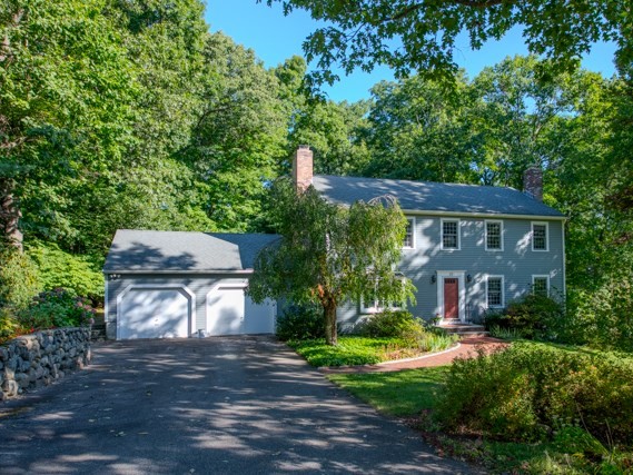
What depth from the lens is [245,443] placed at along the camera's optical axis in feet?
19.8

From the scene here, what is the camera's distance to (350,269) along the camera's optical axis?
13.5 metres

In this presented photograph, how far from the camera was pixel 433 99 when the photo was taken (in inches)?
1274

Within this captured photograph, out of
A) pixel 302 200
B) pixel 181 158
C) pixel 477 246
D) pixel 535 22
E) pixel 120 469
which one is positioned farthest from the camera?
pixel 181 158

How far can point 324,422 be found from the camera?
6.96 meters

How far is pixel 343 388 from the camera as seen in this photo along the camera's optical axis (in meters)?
9.32

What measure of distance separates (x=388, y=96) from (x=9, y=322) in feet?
97.0

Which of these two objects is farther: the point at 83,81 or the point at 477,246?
the point at 477,246

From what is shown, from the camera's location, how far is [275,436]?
627 cm

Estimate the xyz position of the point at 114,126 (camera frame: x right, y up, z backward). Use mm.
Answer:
(-7572, 4166, -17271)

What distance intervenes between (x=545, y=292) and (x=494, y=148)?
1338 cm

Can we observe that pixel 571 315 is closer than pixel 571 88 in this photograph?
Yes

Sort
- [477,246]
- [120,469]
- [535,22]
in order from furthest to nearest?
1. [477,246]
2. [535,22]
3. [120,469]

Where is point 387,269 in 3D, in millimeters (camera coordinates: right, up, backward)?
(2107, -953, -13375)

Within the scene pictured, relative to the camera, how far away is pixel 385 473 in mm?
5035

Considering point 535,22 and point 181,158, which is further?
point 181,158

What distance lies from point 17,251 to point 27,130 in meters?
4.14

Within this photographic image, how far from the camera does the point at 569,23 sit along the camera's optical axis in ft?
23.0

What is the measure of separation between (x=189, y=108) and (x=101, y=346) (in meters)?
11.4

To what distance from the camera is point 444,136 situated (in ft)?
94.5

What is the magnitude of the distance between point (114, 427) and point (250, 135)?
2289cm

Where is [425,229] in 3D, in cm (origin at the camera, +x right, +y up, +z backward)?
(468, 33, -1939)

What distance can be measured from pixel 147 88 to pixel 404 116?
61.9ft
